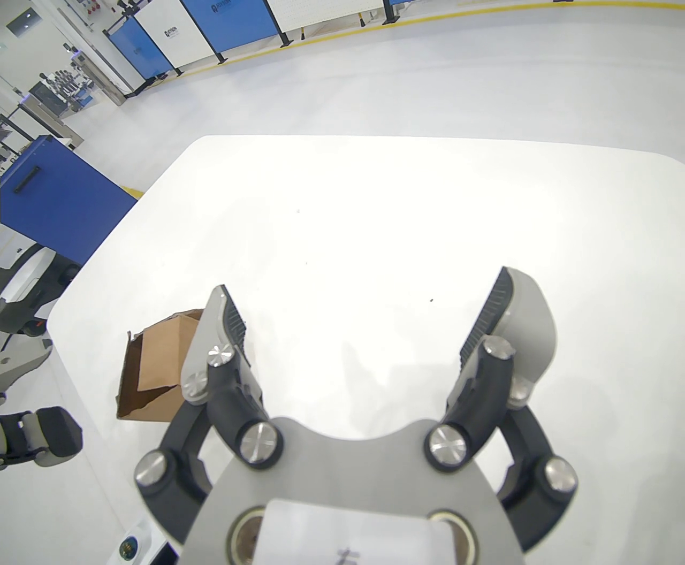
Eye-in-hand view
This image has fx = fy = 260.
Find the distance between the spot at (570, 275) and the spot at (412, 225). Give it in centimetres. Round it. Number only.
17
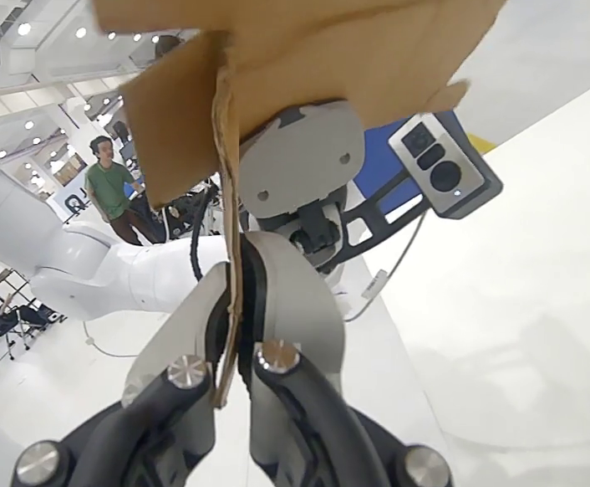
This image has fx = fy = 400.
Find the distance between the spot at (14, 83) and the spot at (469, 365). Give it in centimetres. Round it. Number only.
694
